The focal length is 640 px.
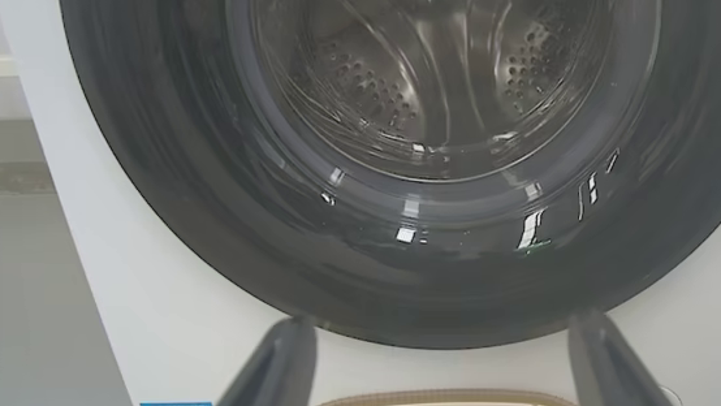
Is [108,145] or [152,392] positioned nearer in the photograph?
[108,145]

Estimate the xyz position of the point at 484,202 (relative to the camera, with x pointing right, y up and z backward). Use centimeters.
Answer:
(9.9, 0.0, -50.9)

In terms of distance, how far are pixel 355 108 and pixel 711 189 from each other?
10.57 inches

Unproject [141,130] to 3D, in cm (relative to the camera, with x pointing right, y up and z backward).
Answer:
(-14.3, 4.7, -45.2)

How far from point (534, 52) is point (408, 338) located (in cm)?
24.3

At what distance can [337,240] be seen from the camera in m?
0.483

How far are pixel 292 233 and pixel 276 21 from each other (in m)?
0.150

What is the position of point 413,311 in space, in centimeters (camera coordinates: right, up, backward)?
(4.1, -8.4, -49.6)

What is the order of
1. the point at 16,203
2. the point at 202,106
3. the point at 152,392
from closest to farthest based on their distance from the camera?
the point at 202,106
the point at 152,392
the point at 16,203

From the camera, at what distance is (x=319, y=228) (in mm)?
482

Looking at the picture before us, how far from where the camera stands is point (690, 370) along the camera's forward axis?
55.7 cm

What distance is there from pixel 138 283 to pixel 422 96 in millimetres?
268

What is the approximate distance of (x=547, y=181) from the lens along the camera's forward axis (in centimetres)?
49.4

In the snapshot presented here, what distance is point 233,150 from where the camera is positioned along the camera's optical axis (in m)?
0.467

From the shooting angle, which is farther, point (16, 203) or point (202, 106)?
point (16, 203)

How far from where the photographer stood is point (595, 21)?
1.482ft

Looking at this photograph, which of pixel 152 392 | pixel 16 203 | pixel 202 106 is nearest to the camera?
pixel 202 106

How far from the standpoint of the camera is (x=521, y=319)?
0.487 metres

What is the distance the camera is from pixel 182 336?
563 mm

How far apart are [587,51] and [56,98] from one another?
1.238ft

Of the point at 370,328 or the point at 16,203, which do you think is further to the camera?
the point at 16,203

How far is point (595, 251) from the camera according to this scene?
1.509 ft

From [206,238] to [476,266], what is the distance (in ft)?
0.648
